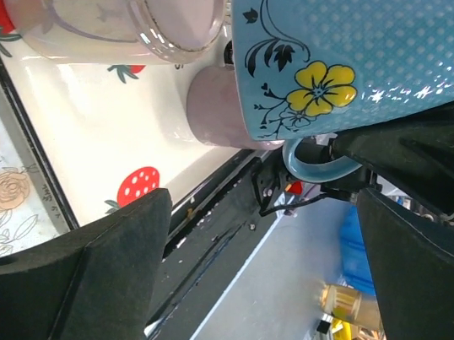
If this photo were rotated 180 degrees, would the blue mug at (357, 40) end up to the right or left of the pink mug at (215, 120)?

Left.

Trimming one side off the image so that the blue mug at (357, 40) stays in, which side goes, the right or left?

Left.

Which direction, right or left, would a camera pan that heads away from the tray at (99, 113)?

Right.

